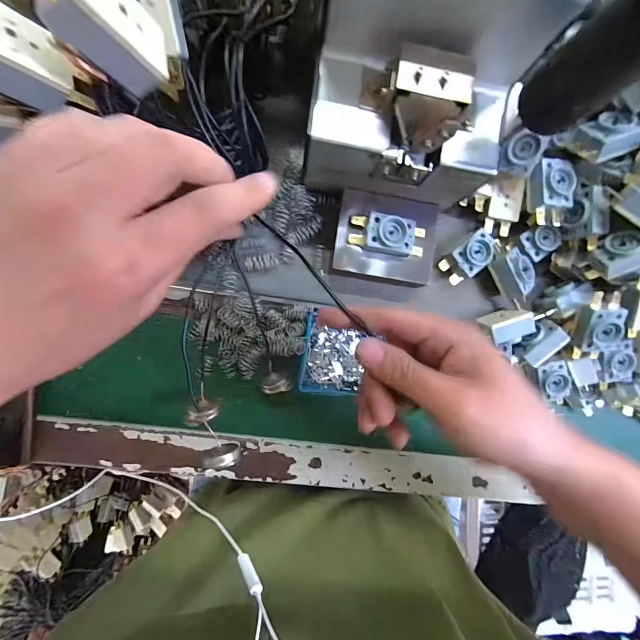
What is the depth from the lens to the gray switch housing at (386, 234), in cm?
25.9
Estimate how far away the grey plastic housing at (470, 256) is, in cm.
28.5
